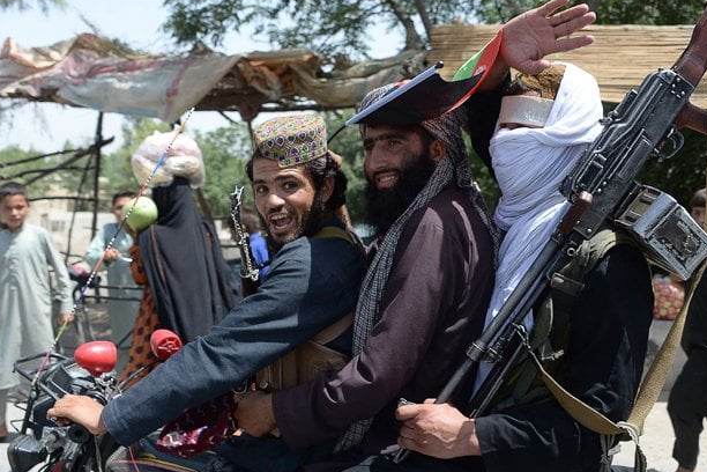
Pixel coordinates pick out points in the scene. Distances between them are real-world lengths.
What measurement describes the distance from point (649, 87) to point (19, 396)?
17.9 ft

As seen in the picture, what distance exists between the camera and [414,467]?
2.05 metres

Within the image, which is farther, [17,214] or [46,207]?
[46,207]

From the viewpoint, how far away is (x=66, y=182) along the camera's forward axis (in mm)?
36788

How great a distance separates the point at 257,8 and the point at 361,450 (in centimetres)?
836

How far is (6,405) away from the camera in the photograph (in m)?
6.19

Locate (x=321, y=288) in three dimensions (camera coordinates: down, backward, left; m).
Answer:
(0.14, -2.16, 0.08)

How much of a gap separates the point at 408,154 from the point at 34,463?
1.45 m

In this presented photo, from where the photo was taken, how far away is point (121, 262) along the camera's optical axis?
6.87 meters

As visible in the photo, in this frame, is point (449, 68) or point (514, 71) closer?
point (514, 71)

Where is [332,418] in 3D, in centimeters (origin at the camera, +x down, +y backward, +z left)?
(44, -202, 5)

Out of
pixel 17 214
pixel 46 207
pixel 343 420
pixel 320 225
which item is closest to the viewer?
pixel 343 420

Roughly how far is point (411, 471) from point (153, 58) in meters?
6.81

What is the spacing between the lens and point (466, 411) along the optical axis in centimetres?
208

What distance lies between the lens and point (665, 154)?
200 cm

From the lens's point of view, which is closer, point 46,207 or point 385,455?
point 385,455

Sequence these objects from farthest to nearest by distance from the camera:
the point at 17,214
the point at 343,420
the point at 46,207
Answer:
the point at 46,207
the point at 17,214
the point at 343,420

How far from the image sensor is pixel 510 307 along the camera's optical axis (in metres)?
1.92

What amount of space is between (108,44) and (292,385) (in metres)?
7.10

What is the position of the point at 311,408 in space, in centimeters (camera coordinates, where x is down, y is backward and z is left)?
(42, -205, 10)

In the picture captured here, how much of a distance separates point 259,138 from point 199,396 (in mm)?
710

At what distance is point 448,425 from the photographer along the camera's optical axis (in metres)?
1.93

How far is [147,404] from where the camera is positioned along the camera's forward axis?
2.13 meters
